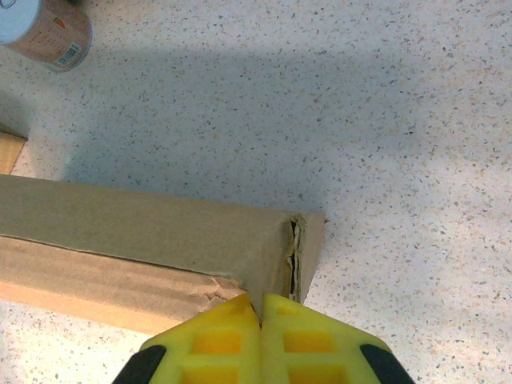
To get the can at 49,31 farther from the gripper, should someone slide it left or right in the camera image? Left
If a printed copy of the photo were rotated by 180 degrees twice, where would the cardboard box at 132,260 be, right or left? Left
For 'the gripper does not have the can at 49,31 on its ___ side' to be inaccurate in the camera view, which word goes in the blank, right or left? Left
